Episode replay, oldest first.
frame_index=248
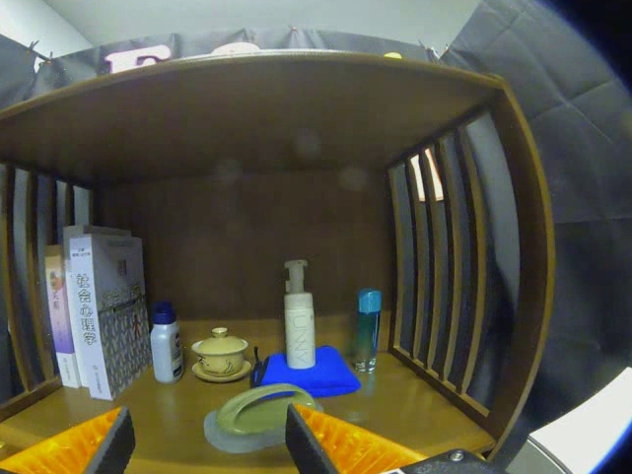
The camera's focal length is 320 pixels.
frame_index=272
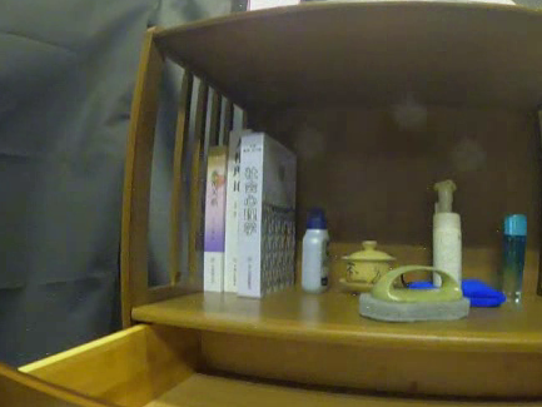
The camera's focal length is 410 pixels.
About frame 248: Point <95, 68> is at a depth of 91.9 centimeters.
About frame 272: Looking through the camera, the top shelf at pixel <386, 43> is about 46.2 centimeters away.
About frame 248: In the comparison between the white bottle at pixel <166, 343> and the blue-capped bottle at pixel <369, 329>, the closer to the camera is the white bottle.
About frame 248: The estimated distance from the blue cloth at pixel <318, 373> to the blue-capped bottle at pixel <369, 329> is 10.7 centimeters.
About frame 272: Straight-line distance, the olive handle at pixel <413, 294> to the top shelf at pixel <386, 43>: 34.6 centimeters.
